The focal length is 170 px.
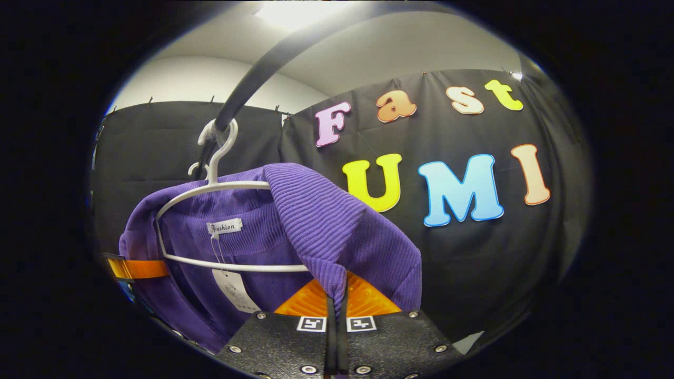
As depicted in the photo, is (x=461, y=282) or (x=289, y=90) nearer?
(x=461, y=282)

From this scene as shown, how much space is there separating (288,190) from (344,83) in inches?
143.31

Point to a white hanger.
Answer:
(221, 185)

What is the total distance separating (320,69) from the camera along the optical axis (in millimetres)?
2196

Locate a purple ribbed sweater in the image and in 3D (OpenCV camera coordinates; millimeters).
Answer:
(326, 221), at (-8, 22, 114)

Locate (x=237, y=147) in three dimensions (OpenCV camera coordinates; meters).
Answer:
(-0.776, -0.409, 1.099)

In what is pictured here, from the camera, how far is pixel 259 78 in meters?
0.081

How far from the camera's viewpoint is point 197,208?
0.156m

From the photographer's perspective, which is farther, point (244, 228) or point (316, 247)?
point (244, 228)

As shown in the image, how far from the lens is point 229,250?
149 millimetres

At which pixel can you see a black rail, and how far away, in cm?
[247,85], 8.4 cm

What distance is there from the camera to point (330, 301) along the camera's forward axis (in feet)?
0.288

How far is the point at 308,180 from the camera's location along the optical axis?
0.427 ft

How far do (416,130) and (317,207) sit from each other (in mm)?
935

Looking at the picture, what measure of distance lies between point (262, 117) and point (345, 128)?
0.848 metres

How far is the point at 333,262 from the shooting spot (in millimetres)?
104

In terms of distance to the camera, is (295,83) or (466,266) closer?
(466,266)

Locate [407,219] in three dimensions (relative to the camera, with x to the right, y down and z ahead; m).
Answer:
(0.342, 0.142, 0.767)

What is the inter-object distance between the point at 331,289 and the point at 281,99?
2.651m

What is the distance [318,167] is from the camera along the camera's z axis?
3.773ft
